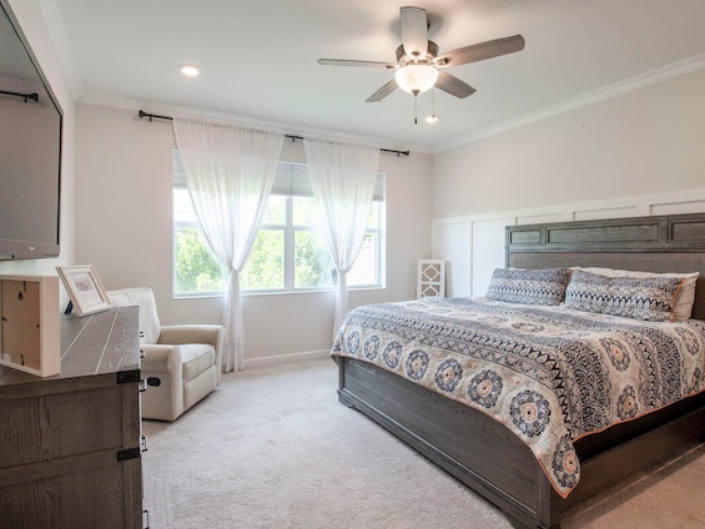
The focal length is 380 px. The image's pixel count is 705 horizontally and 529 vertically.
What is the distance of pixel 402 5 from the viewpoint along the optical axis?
7.07ft

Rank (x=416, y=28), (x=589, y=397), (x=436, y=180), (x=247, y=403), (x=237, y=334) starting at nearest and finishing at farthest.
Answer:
(x=589, y=397) < (x=416, y=28) < (x=247, y=403) < (x=237, y=334) < (x=436, y=180)

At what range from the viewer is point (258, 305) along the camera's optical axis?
4.15m

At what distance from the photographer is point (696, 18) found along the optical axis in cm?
233

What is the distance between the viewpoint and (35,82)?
60.0 inches

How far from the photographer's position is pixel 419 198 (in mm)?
5170

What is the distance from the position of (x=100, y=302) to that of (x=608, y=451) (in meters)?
2.78

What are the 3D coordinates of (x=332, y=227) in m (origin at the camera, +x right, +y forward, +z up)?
(-0.23, 4.43, 0.43)

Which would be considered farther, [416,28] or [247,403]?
[247,403]

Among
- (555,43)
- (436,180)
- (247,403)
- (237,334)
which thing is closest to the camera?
(555,43)

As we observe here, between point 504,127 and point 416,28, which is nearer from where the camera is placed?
point 416,28

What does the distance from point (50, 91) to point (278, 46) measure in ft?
4.62

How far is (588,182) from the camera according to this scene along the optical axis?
3.53 metres

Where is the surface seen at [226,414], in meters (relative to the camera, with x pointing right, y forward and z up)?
(-0.96, 2.90, -1.15)

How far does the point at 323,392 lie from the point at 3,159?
2788 millimetres

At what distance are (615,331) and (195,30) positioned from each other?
10.1ft

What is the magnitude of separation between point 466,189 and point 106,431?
4.50 m

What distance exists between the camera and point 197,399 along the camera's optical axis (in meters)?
3.01

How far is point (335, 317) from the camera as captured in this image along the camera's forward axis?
4.56m

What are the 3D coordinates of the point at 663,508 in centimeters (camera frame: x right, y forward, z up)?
(151, 191, -118)

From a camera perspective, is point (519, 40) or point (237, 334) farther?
point (237, 334)

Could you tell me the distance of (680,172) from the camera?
2.96 m

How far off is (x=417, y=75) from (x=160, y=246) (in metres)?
2.83
